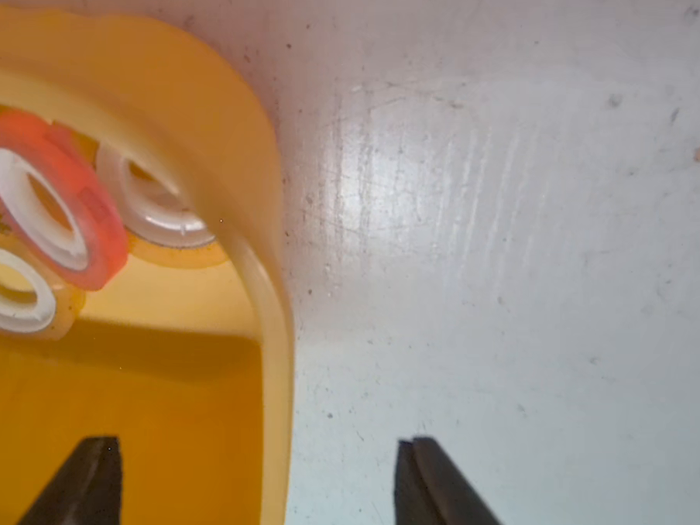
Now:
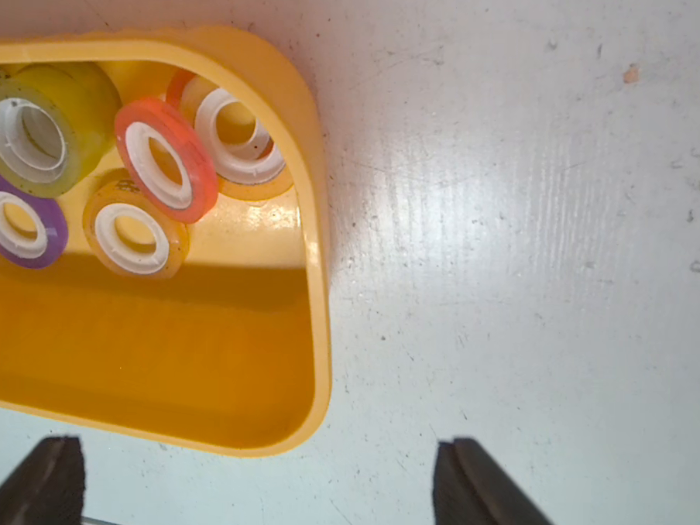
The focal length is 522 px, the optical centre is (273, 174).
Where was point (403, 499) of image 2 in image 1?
out of view
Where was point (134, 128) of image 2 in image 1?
[1, 155]
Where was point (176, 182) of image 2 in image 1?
[65, 232]
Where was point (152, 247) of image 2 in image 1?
[33, 298]
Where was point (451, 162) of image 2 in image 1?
[450, 232]
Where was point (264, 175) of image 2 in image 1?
[195, 236]
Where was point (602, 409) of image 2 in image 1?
[571, 498]
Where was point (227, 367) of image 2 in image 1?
[131, 458]
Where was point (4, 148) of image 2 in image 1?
out of view
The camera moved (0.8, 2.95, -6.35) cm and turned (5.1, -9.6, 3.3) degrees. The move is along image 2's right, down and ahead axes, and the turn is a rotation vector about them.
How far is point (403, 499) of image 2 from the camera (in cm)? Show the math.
Match in image 1: out of view, so can't triangulate
Depth by eye ≈ 30.2 cm
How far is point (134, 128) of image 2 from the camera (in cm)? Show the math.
Match in image 1: (1, 155)
Lens distortion: small
With the camera's turn undone = (1, 155) rotated by (-5.1, 9.6, -3.3) degrees = (104, 214)
Disparity in y = 214 - 128 = 86 px
Pixels from centre = 214 - 174 = 40 px
Depth = (focal length * move down - pixels from centre * move ahead) / disparity = (522 * 2.95 - 40 * (-6.35)) / 86 = (1539.9 - (-254)) / 86 = 1793.9 / 86 = 20.9 cm
